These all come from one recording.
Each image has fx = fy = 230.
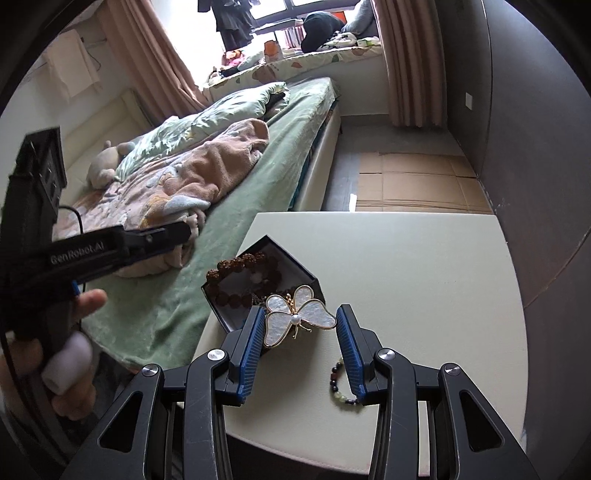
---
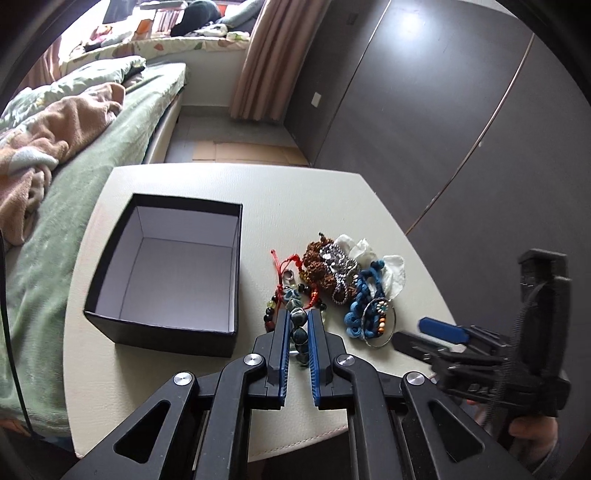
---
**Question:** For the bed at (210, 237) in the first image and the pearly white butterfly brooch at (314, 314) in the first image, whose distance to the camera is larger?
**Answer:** The bed.

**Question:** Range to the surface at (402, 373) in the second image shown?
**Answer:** Somewhere near 19.1 cm.

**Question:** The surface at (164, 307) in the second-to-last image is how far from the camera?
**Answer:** It's roughly 35.2 cm from the lens.

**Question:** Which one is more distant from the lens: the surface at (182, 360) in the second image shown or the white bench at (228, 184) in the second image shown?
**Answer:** It would be the white bench at (228, 184) in the second image shown.

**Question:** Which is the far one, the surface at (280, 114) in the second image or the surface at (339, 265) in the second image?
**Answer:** The surface at (280, 114) in the second image is the farther one.

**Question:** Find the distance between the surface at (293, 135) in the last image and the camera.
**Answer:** It's roughly 149.9 cm from the lens.

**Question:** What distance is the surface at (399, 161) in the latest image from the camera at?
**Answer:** Around 72.1 cm.

